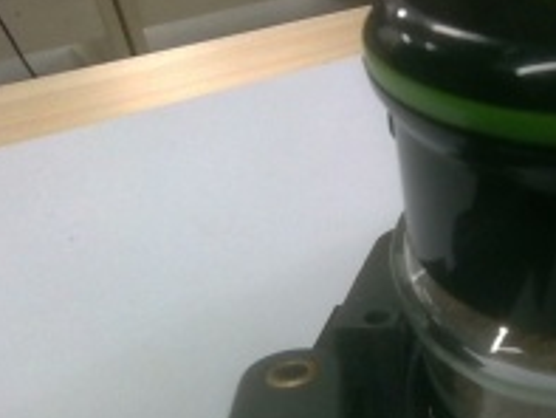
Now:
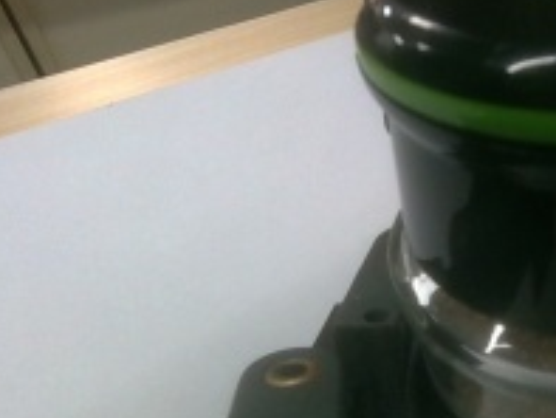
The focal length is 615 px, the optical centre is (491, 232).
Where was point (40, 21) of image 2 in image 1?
out of view
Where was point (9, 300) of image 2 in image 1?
[307, 203]
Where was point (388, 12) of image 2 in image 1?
on the gripper
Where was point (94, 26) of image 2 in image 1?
out of view
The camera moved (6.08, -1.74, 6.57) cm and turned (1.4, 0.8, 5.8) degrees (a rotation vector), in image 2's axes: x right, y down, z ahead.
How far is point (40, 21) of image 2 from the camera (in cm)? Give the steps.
In image 1: out of view, so can't triangulate
Depth ≈ 113.8 cm
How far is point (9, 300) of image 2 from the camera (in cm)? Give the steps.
In image 1: (307, 203)
Lens distortion: too large to triangulate
Depth ≈ 17.2 cm
